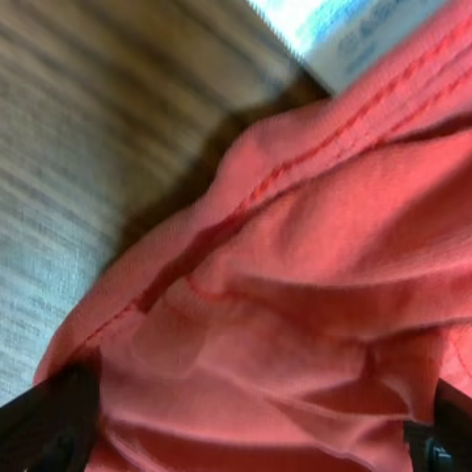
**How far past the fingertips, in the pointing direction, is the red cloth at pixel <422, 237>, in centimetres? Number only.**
0.6

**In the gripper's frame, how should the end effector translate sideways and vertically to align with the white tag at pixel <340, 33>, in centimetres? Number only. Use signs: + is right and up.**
+1.7, +7.1

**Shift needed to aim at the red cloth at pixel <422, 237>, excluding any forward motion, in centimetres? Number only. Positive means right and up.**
+3.5, +3.5

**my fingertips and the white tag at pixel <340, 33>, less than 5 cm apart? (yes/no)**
no

